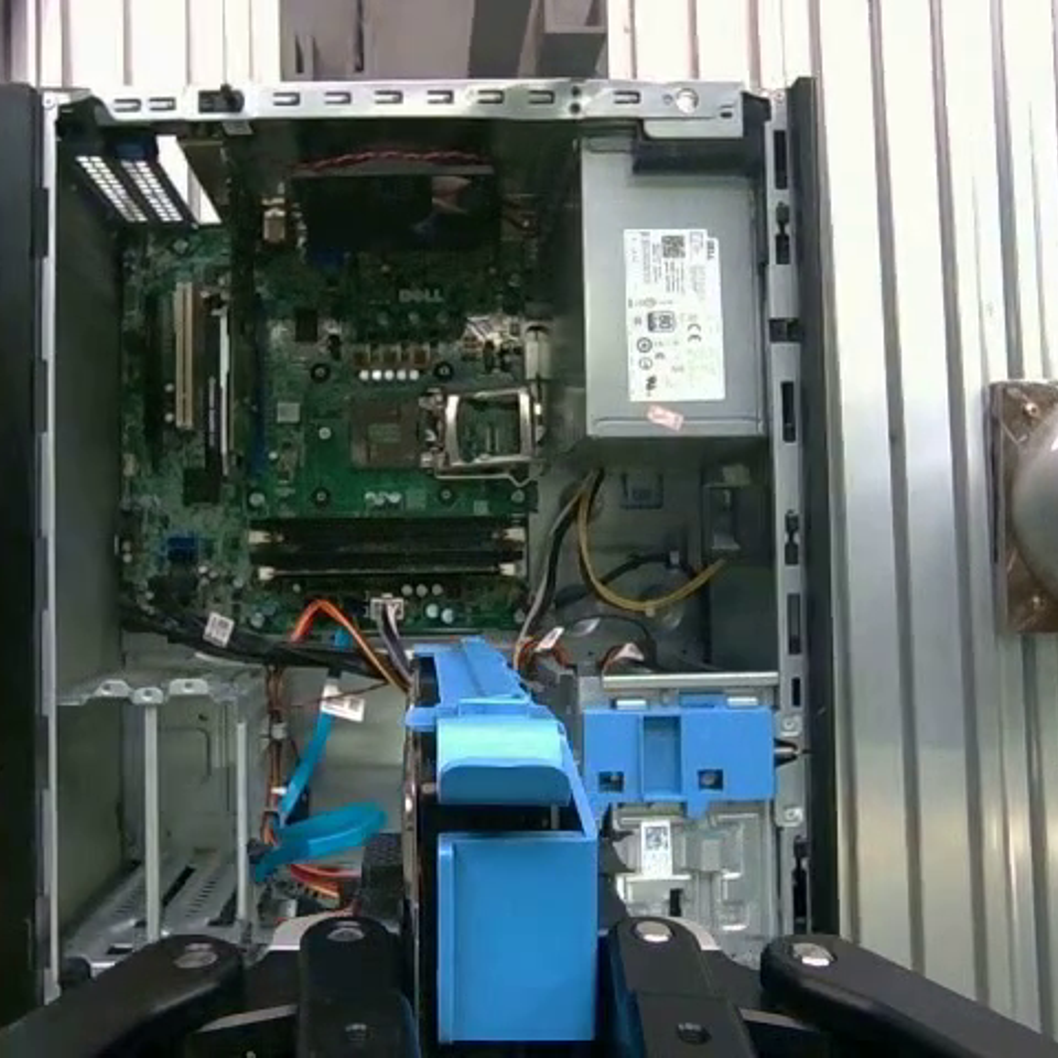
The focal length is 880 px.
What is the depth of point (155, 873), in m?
0.382
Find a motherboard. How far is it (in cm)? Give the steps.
Pixel: (331, 413)
Edge pixels: (125, 427), (537, 432)
Span in the image = √((537 - 125)² + (432 - 427)²) = 412 px
Physical span ≈ 24.6 cm
Distance from the camera = focal length × physical span / span in the image = 880 × 24.6 / 412 = 52.5 cm
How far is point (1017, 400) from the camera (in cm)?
54.0
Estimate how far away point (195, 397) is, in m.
0.516
